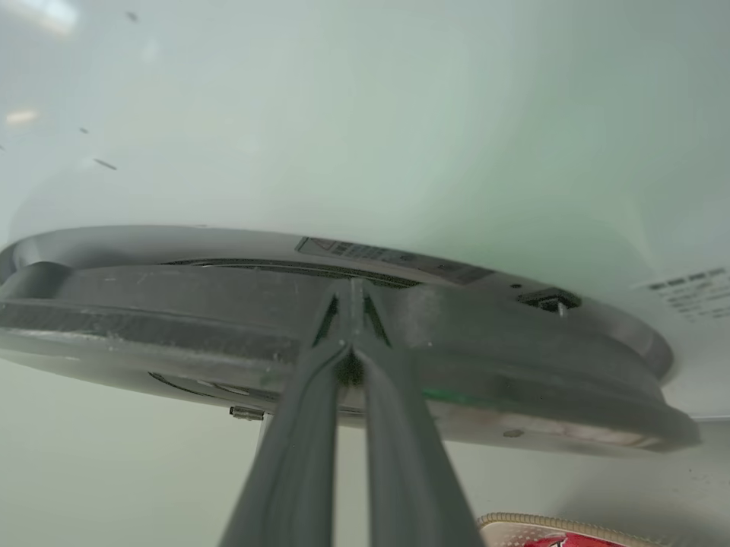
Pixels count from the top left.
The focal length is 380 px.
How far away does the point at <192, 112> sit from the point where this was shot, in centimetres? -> 8.3
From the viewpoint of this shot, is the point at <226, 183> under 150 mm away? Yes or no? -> yes
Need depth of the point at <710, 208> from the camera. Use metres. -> 0.099
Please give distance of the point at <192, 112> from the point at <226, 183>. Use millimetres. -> 25
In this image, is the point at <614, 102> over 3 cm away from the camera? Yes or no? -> yes
